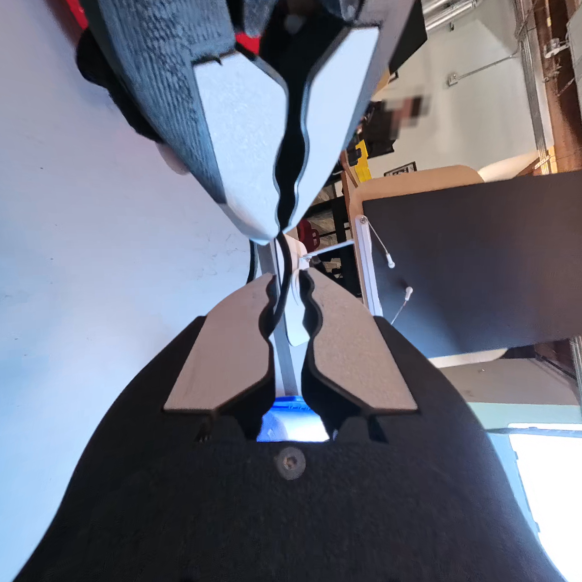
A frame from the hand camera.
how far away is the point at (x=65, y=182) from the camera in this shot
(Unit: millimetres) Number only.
174

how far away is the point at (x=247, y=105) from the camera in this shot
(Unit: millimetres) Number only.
67

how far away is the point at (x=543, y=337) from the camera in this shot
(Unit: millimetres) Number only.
413

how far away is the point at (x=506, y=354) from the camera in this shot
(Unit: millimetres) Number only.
4536

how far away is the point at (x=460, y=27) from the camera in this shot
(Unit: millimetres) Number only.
3645

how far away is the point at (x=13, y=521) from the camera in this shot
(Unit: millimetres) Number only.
129

